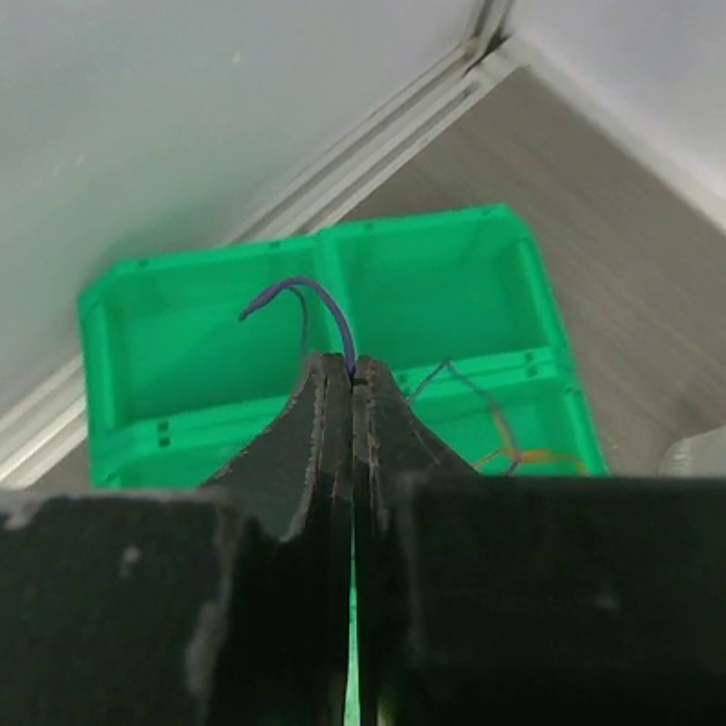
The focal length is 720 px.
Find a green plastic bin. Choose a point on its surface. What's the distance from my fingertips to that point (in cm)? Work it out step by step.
Where the fingertips would meet: pixel (349, 379), depth ≈ 14.9 cm
Green plastic bin: pixel (434, 288), depth ≈ 57.7 cm
Ahead = object depth − fingertip depth = 57.7 − 14.9 = 42.8 cm
Right of the fingertips ≈ 5.8 cm
Down from the fingertips ≈ -2.0 cm
Total distance = √(ahead² + right² + down²) = √(42.8² + 5.8² + (-2.0)²) = 43.2 cm
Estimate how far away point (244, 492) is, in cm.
8.0
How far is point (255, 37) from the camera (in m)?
0.447
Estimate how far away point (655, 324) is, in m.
0.589
